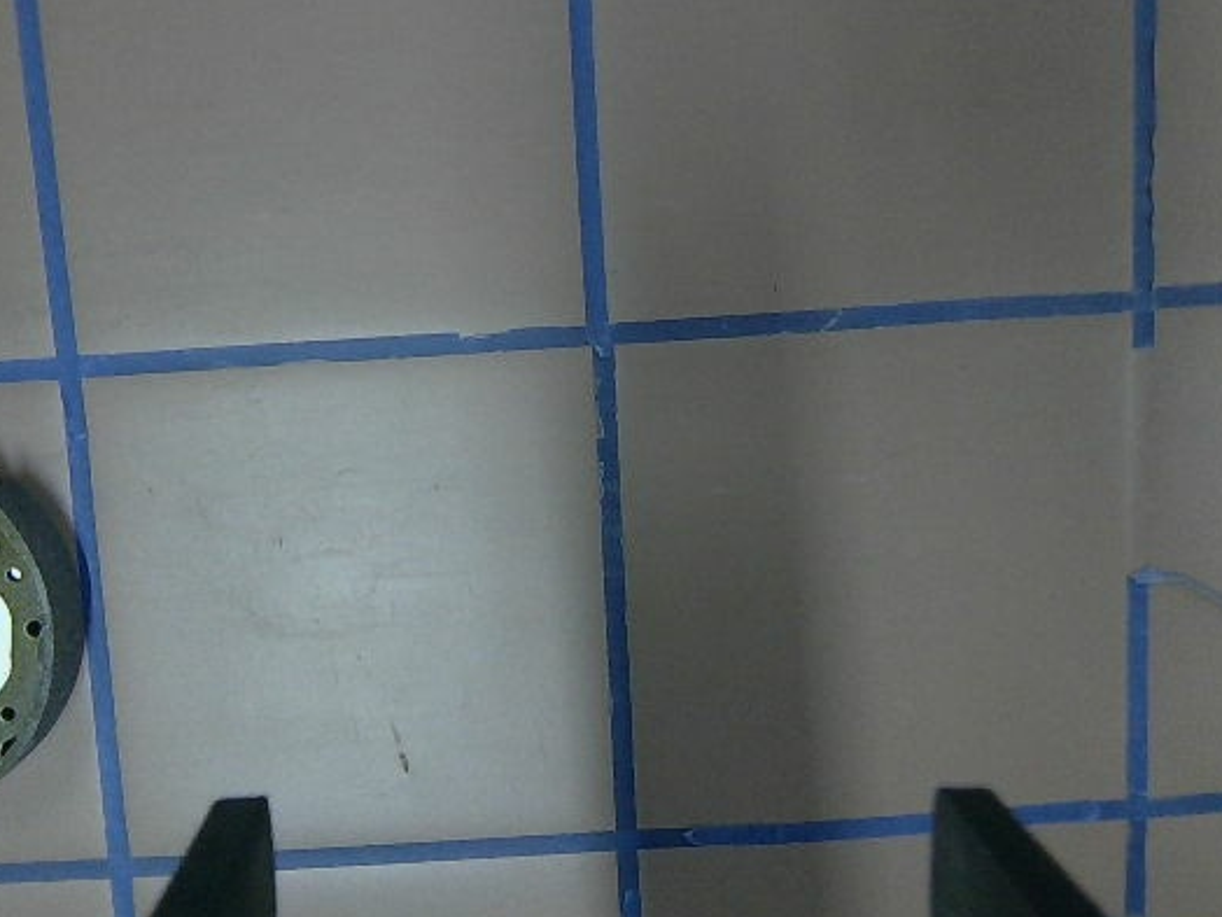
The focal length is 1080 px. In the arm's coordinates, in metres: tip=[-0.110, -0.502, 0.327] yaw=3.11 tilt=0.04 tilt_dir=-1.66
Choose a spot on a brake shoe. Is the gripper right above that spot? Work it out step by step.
Brake shoe: at (19, 635)
Where the gripper would land: (544, 503)
Offset right in the image: about -0.233 m
Offset up in the image: about -0.051 m
Image right, in the arm's axes = (cos(yaw), sin(yaw)) = (cos(3.11), sin(3.11)) = (-1.000, 0.032)
Image up, in the arm's axes = (-sin(yaw), cos(yaw)) = (-0.032, -1.000)
Move = offset right * image right + offset up * image up = -0.233 * (-1.000, 0.032) + (-0.051) * (-0.032, -1.000) = (0.235, 0.044) m
Target = tip + move = (-0.110, -0.502) + (0.235, 0.044) = (0.125, -0.458) m
Distance to move = sqrt(0.235^2 + 0.044^2) = 0.239 m
Lined up (within 0.02 m)? 0.239 >= 0.02, so no
